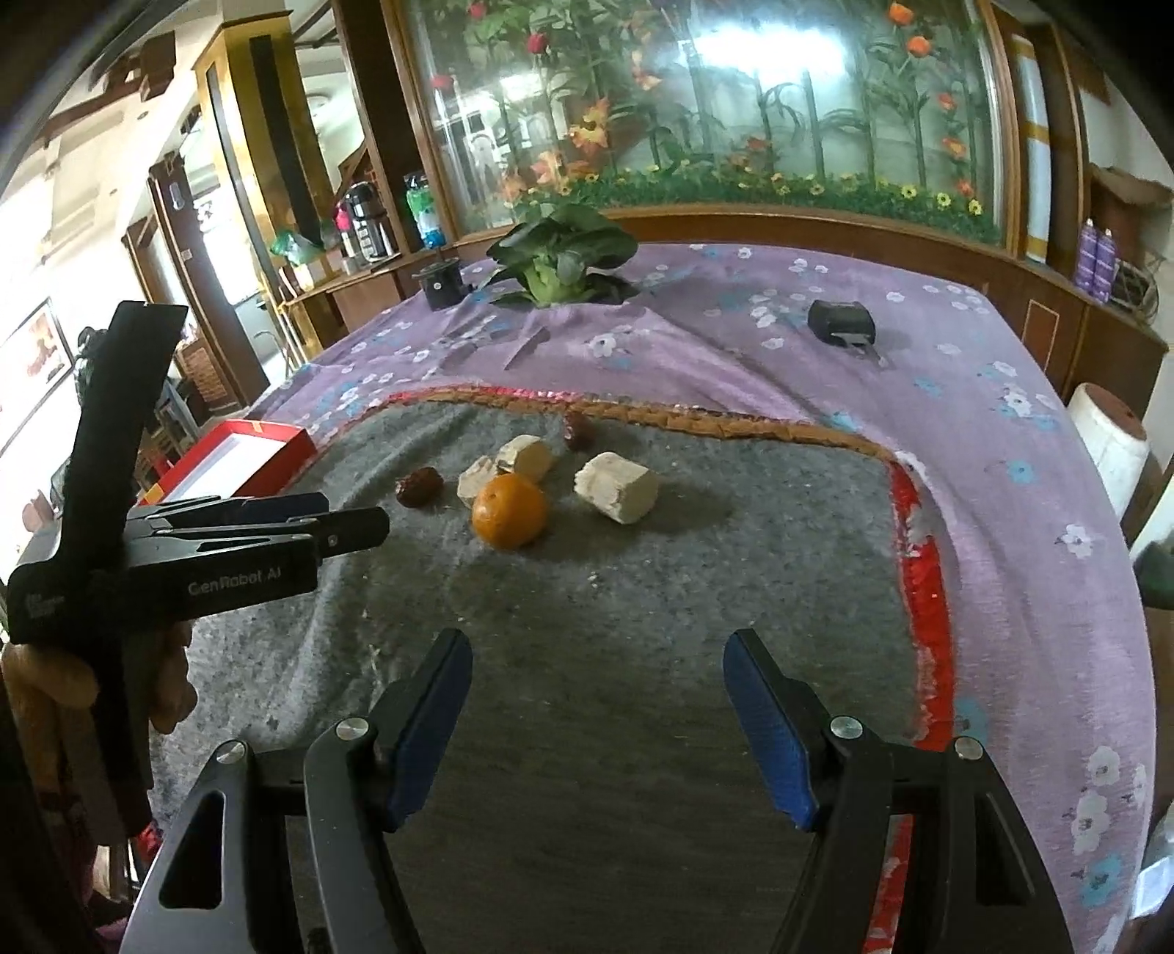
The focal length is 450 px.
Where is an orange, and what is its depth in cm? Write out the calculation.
Location: (511, 505)
Edges: (482, 539), (537, 485)
Span in the image = sqrt((537 - 482)**2 + (539 - 485)**2) = 77 px
Real span ~ 3.4 cm
Distance = focal length * real span / span in the image = 450 * 3.4 / 77 = 19.9 cm
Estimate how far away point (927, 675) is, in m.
0.121
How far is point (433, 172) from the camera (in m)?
1.143
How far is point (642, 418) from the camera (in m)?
0.250
